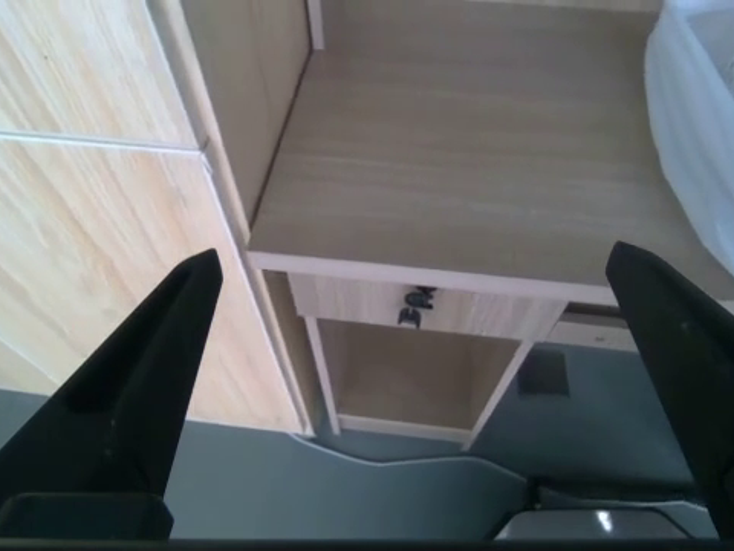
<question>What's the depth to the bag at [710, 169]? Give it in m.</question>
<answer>approx. 0.434 meters</answer>
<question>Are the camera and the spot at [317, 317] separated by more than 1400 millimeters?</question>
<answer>no</answer>
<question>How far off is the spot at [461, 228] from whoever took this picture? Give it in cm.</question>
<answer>approx. 48.8 centimeters</answer>
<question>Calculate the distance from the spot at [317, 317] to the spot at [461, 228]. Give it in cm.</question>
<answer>approx. 20.7 centimeters</answer>
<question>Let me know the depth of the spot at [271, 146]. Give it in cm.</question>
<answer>approx. 53.5 centimeters</answer>
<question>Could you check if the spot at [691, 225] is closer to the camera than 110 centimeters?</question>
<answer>yes</answer>
